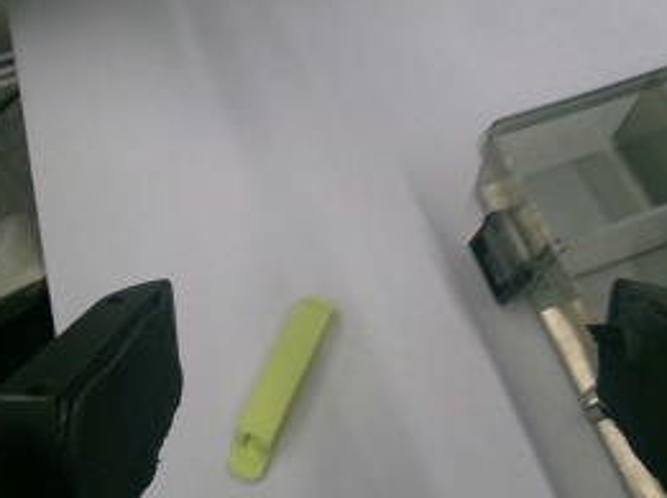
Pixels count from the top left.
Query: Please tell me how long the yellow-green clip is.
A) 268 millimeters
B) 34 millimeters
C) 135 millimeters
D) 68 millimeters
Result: D
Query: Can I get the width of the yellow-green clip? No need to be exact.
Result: 14 millimeters
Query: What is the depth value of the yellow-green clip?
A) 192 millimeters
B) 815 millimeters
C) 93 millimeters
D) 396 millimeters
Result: A
